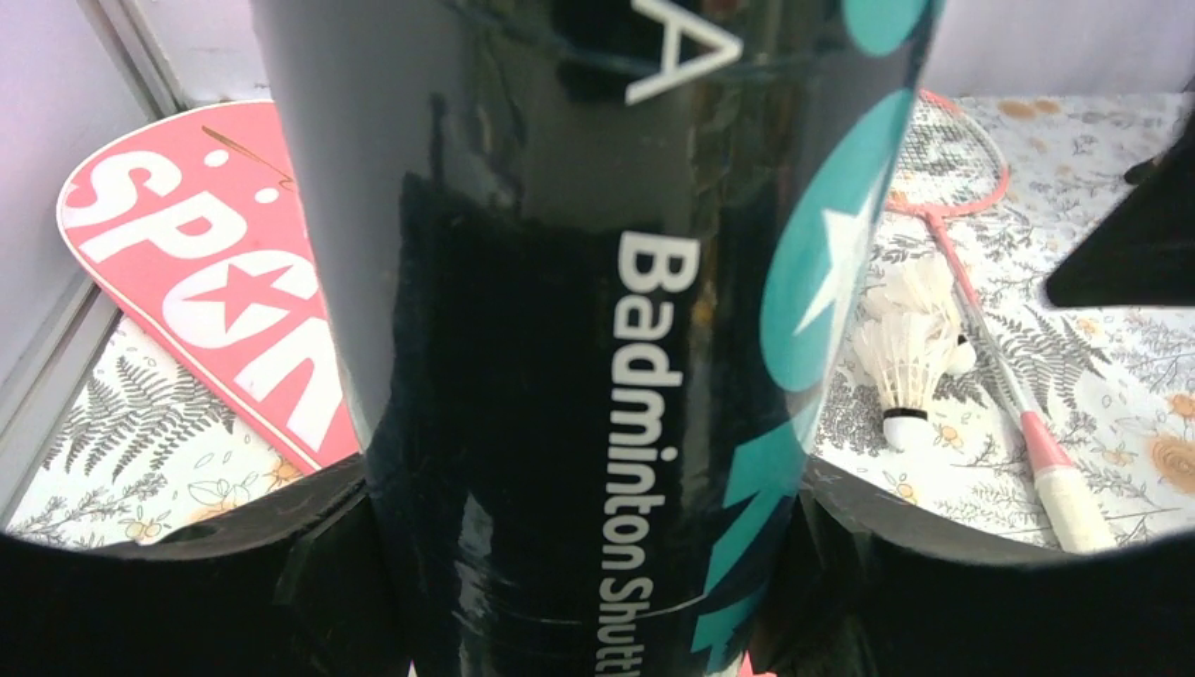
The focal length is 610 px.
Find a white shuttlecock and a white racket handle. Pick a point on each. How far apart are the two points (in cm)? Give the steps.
White shuttlecock: pixel (902, 344), depth ~ 42.1 cm
White racket handle: pixel (1068, 499), depth ~ 35.5 cm
Difference across the image ~ 11.4 cm
Depth difference = 42.1 - 35.5 = 6.6 cm
Straight-line distance = sqrt(difference across the image**2 + depth difference**2) = sqrt(11.4**2 + 6.6**2) = 13.2 cm
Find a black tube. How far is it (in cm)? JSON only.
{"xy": [591, 212], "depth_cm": 5.2}
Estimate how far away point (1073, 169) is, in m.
0.606
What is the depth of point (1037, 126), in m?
0.658
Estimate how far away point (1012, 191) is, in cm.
57.9
